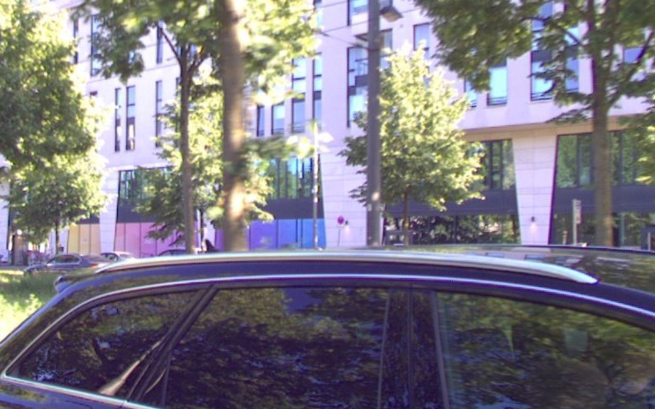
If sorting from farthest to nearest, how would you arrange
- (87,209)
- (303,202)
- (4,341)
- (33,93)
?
1. (303,202)
2. (87,209)
3. (33,93)
4. (4,341)

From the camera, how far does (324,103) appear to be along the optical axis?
4937cm

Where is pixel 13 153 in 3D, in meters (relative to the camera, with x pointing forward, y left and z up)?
(26.79, 10.54, 1.69)

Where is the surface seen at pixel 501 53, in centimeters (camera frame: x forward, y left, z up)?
(1834, -354, 307)

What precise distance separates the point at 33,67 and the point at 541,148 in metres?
25.5

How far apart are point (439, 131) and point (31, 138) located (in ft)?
47.2

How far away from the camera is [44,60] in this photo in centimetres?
2805

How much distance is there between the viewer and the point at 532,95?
1615 inches

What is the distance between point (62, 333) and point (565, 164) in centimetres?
3628

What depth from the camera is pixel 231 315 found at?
669 inches

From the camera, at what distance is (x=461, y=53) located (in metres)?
18.5

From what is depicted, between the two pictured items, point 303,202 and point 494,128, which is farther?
point 303,202

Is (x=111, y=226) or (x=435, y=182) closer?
(x=435, y=182)

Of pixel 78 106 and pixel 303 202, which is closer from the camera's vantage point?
pixel 78 106

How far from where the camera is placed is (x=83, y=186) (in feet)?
140

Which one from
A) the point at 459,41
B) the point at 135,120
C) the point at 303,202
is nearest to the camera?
the point at 459,41

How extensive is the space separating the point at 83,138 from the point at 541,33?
15545 mm

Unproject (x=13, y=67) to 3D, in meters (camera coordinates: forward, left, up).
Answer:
(27.36, 10.74, 4.62)

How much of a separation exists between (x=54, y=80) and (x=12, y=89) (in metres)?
2.23

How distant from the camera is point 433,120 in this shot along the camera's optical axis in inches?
1207

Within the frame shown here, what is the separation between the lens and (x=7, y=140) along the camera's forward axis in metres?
26.2

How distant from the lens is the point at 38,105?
101 ft

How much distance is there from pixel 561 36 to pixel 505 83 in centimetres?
2539
